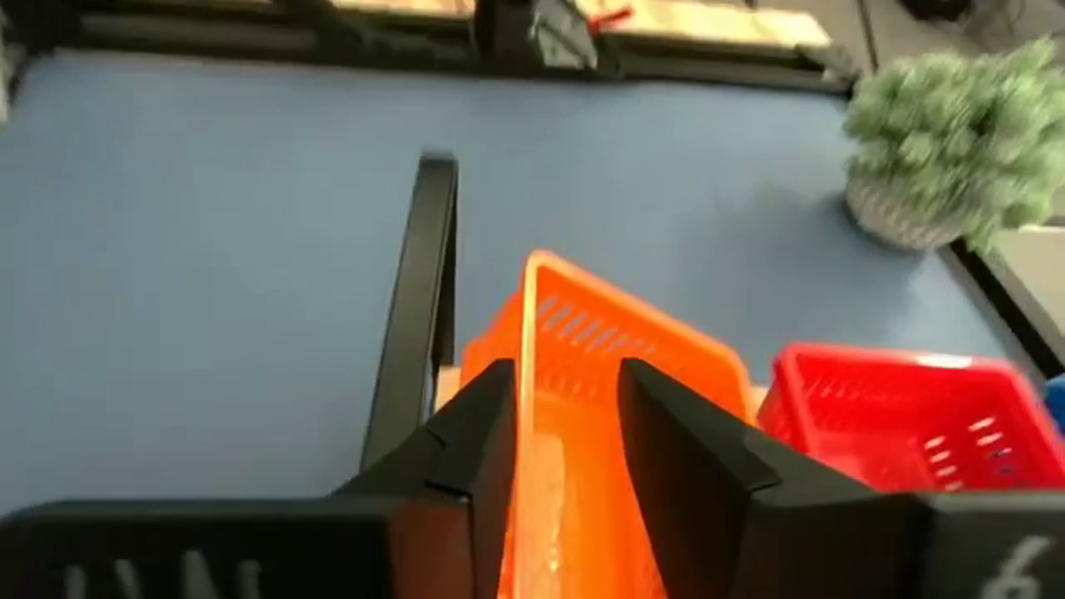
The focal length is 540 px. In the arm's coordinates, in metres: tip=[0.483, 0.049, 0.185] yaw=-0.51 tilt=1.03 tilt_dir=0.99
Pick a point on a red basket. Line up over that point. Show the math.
Red basket: at (922, 421)
Where the gripper would land: (507, 581)
Gap right in the picture ~ 0.194 m
Gap up in the picture ~ 0.061 m
Picture right, in the arm's axes = (cos(yaw), sin(yaw)) = (cos(-0.51), sin(-0.51)) = (0.873, -0.488)
Picture up, in the arm's axes = (-sin(yaw), cos(yaw)) = (0.488, 0.873)
Move = gap right * picture right + gap up * picture up = 0.194 * (0.873, -0.488) + 0.061 * (0.488, 0.873) = (0.199, -0.041) m
Goal = tip + move = (0.483, 0.049) + (0.199, -0.041) = (0.682, 0.008) m
Distance to move = sqrt(0.199**2 + (-0.041)**2) = 0.203 m
Lined up already (within 0.02 m)? 0.203 >= 0.02, so no
